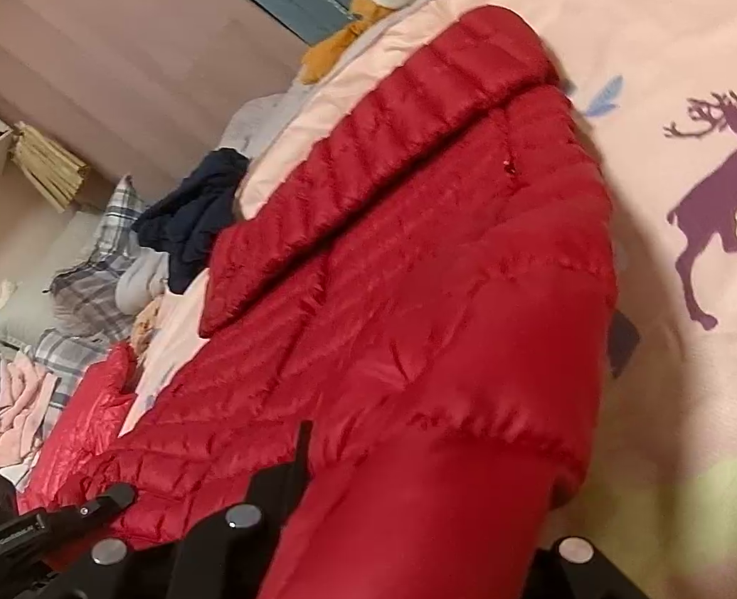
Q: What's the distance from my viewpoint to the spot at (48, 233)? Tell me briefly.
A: About 1.523 m.
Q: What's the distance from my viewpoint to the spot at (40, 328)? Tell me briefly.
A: About 1.184 m.
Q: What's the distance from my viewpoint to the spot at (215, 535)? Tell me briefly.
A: About 0.070 m.
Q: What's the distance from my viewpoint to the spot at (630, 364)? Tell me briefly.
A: About 0.128 m.
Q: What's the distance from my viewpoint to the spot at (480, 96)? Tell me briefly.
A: About 0.244 m.
